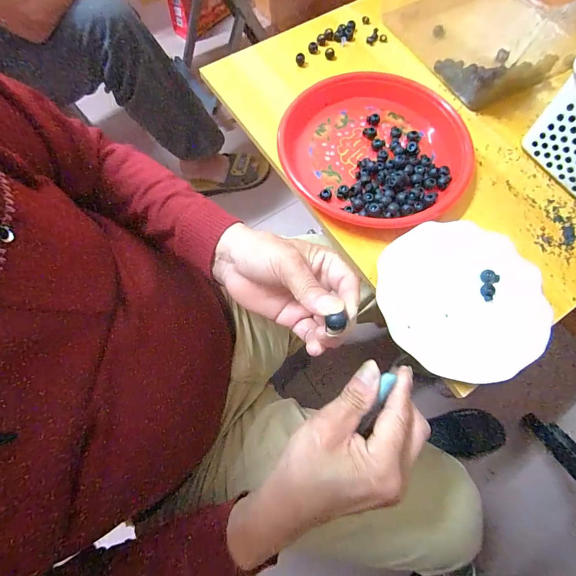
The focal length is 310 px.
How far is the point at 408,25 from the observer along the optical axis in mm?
528

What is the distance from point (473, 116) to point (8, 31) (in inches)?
29.60

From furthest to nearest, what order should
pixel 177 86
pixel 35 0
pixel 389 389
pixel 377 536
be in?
pixel 177 86, pixel 35 0, pixel 377 536, pixel 389 389

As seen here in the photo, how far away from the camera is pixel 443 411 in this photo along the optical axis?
2.593ft

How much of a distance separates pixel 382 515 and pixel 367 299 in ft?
0.866

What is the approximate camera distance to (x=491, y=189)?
0.420 meters

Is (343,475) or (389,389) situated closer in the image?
(343,475)

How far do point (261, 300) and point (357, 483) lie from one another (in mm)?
154

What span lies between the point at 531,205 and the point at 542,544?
2.509ft

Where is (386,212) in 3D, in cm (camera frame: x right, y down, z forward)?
(12.0, -9.2, 37.6)

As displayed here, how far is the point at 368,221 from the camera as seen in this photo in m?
0.369

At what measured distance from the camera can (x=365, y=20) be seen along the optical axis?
0.532 metres

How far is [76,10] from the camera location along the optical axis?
52.1cm

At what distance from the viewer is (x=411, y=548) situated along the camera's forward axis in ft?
1.084

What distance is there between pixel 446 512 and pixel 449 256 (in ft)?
0.939

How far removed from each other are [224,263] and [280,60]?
0.404 metres

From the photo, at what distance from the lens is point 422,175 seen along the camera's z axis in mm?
407

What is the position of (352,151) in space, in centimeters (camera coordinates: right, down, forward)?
(9.1, -19.2, 43.2)

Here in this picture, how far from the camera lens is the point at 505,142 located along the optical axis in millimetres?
446

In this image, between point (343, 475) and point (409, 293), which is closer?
point (343, 475)

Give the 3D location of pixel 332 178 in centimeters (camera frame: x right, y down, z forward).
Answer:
(6.1, -14.9, 41.8)

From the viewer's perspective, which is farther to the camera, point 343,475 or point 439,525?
point 439,525

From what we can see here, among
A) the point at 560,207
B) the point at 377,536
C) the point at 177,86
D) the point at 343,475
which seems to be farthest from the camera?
the point at 177,86
